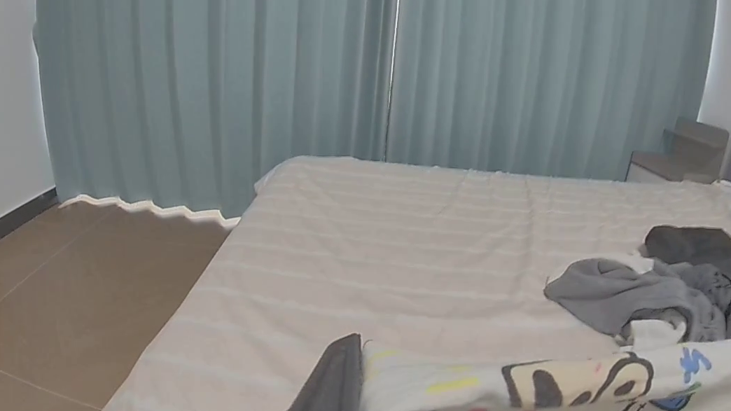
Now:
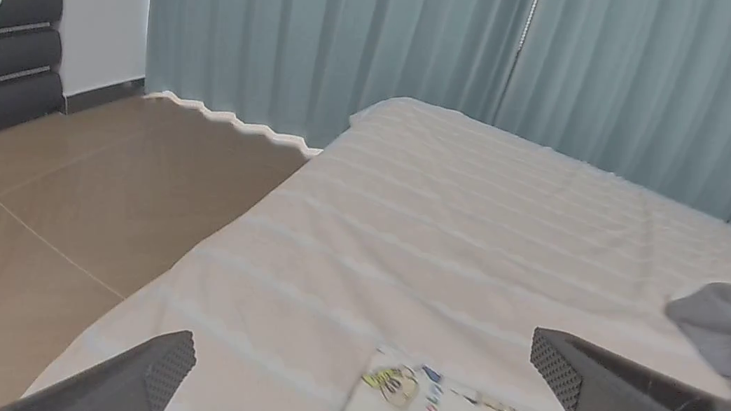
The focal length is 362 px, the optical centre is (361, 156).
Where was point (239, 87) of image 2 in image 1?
[148, 175]
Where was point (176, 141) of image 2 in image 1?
[102, 244]
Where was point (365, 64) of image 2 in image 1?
[258, 129]
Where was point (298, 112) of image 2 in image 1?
[208, 187]
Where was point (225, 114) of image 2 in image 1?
[142, 203]
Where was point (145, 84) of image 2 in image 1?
[58, 193]
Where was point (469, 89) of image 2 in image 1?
[356, 130]
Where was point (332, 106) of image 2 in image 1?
[237, 174]
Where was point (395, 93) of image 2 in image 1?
[290, 152]
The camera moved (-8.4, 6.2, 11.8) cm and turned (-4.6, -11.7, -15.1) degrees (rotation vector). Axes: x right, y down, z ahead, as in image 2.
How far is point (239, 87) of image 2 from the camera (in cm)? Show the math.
In image 1: (148, 175)
Lens distortion: too large to triangulate
Depth by eye: about 163.2 cm
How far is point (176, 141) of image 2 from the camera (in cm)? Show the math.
In image 1: (102, 244)
Lens distortion: too large to triangulate
Depth by eye: about 141.8 cm
